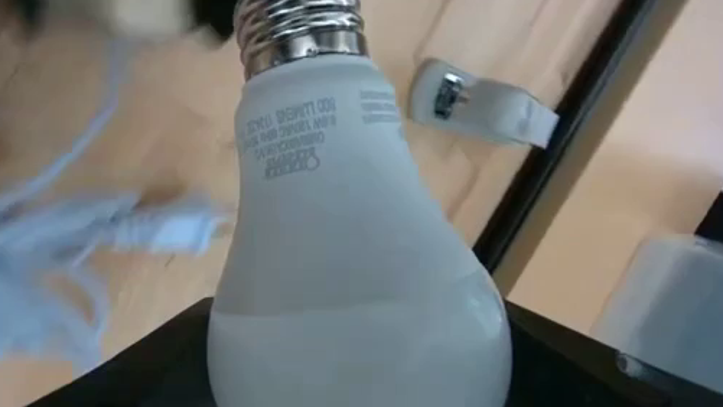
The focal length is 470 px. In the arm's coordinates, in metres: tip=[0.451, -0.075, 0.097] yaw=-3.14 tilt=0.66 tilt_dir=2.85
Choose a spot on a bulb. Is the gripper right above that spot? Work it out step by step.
Bulb: pixel (358, 349)
Spot straight below the gripper: (159, 155)
Offset right in the image ≈ -0.017 m, after correcting for the viewing angle (in raw pixels, the point is right of the landing spot)
Offset up in the image ≈ 0.014 m, after correcting for the viewing angle (in raw pixels, the point is below the landing spot)
Image right, in the arm's axes = (cos(yaw), sin(yaw)) = (cos(-3.14), sin(-3.14)) = (-1.000, -0.002)
Image up, in the arm's axes = (-sin(yaw), cos(yaw)) = (0.002, -1.000)
Move = offset right · image right + offset up · image up = -0.017 · (-1.000, -0.002) + 0.014 · (0.002, -1.000) = (0.017, -0.014) m
Target = tip + move = (0.451, -0.075) + (0.017, -0.014) = (0.468, -0.089) m
Length of the move = √(0.017² + (-0.014)²) = 0.022 m
Lined up (within 0.02 m)? 0.022 ≥ 0.02, so no
